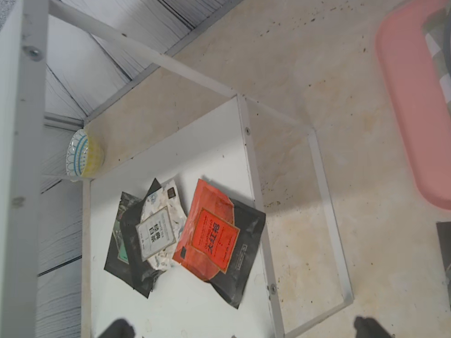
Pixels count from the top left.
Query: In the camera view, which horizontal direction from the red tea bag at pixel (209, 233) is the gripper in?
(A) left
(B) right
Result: B
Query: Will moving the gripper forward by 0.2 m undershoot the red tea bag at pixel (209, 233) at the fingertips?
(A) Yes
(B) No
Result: B
